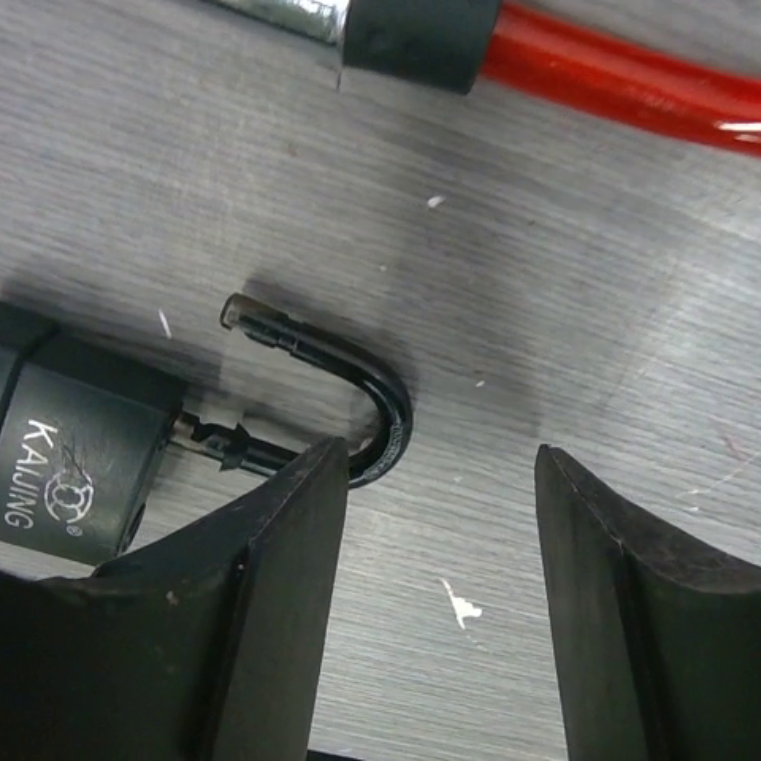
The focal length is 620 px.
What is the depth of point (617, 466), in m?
0.165
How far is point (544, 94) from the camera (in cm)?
10.7
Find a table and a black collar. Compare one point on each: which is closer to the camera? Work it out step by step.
Table: pixel (701, 351), depth ≈ 14.6 cm
Black collar: pixel (417, 32), depth ≈ 9.3 cm
Comparison: 9.3 < 14.6
Closer: black collar
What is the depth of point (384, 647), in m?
0.206
